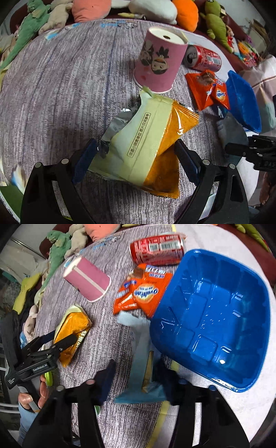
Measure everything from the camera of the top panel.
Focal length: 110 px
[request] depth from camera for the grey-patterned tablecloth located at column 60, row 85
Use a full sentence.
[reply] The grey-patterned tablecloth located at column 60, row 85 appears at a camera distance of 14.5 centimetres.
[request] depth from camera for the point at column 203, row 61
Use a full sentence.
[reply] The point at column 203, row 61 appears at a camera distance of 17.0 centimetres.
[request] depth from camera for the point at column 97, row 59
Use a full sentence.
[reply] The point at column 97, row 59 appears at a camera distance of 17.5 centimetres.
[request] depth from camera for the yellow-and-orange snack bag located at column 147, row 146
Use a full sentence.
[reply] The yellow-and-orange snack bag located at column 147, row 146 appears at a camera distance of 8.6 centimetres.
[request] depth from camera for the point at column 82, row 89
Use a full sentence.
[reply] The point at column 82, row 89 appears at a camera distance of 14.7 centimetres.
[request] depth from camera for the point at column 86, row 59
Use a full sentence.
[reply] The point at column 86, row 59 appears at a camera distance of 17.4 centimetres.
